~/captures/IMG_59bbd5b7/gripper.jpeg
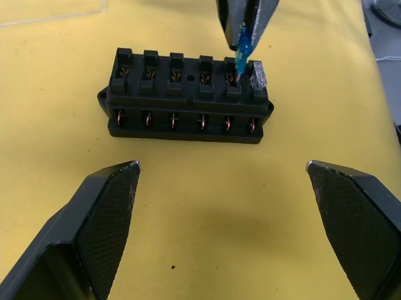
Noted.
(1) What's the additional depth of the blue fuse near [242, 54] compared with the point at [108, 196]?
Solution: 28 millimeters
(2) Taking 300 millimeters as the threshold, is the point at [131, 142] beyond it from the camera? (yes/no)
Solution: no
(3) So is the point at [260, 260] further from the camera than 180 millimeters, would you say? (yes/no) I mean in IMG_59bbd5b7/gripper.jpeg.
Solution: no
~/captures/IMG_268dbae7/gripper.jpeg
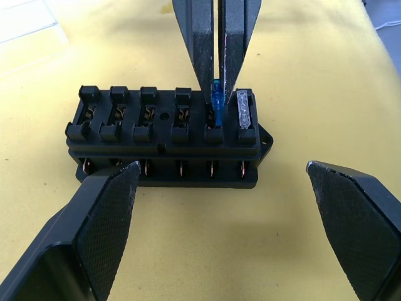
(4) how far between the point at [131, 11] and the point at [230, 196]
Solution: 175 millimeters
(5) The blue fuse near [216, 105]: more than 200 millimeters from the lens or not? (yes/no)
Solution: no
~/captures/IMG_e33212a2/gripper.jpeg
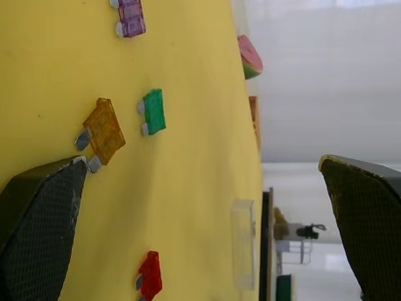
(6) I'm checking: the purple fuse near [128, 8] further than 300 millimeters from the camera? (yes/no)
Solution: no
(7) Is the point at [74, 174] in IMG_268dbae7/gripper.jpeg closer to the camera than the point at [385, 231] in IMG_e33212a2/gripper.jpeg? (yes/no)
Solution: no
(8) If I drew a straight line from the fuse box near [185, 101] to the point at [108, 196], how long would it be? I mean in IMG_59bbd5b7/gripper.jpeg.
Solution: 71 millimeters
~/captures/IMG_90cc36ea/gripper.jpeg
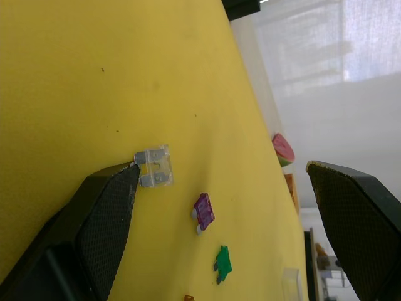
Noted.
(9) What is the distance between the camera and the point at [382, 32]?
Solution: 670 millimeters
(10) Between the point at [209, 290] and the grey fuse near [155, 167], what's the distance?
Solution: 84 millimeters
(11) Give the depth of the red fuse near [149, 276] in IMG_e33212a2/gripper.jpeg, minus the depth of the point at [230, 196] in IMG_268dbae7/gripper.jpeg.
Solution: 23 millimeters
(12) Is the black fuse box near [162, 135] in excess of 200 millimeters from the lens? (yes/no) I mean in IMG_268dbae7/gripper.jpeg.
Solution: no
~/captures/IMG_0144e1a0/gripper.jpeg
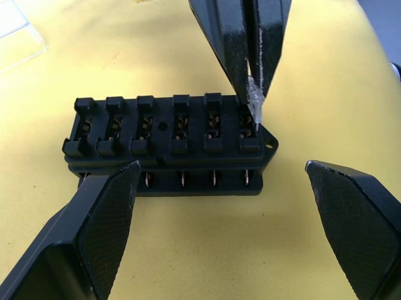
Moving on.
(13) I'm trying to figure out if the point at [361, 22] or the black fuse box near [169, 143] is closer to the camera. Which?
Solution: the black fuse box near [169, 143]
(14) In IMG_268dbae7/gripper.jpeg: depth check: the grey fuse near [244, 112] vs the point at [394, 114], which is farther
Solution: the point at [394, 114]
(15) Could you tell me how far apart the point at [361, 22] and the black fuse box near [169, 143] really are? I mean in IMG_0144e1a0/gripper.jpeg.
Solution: 171 millimeters
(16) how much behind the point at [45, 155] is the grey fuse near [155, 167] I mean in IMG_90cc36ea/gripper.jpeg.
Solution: 35 millimeters
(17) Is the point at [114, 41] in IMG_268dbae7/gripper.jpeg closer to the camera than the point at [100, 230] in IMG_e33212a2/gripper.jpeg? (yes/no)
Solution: no
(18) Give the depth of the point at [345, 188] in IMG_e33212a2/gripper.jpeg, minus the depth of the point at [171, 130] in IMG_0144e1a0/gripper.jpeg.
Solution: -21 millimeters
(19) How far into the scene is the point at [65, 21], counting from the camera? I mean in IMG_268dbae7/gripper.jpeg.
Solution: 195 millimeters
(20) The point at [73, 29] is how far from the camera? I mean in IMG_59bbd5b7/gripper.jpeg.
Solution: 182 millimeters
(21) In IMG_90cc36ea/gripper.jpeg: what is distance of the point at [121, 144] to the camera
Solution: 96 millimeters
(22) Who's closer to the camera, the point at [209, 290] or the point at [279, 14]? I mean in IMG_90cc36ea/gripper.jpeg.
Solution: the point at [209, 290]
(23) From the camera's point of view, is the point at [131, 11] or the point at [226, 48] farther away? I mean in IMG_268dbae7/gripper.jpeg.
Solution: the point at [131, 11]
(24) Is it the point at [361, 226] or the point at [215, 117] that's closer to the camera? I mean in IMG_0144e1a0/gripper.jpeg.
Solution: the point at [361, 226]
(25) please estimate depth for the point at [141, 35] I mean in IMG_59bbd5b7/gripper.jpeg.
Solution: 186 millimeters
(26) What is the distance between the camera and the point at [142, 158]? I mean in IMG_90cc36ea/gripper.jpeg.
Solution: 102 millimeters
